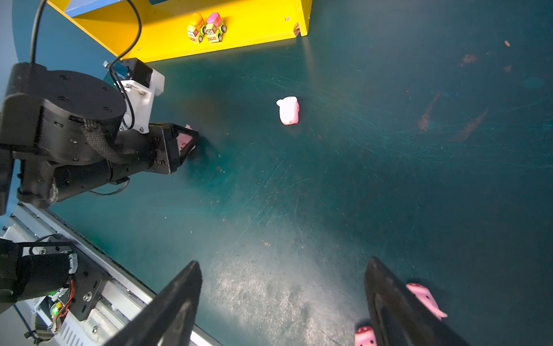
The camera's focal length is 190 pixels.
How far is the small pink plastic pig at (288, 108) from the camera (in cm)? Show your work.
Actual span ≈ 3.9 cm
Edges: (286, 97), (292, 123)
Span in the image = √((292 - 286)² + (123 - 97)²) = 27 px
Depth = focal length × actual span / span in the image = 190 × 3.9 / 27 = 27.4 cm
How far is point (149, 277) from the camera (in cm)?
30.8
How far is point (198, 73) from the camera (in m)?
0.431
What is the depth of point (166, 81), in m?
0.460
